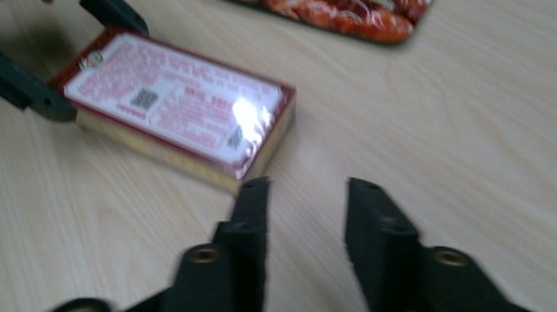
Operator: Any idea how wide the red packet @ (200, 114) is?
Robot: 0.060m wide.
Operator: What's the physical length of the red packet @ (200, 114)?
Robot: Approximately 0.118m.
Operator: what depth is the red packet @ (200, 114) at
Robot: Its depth is about 0.161m.
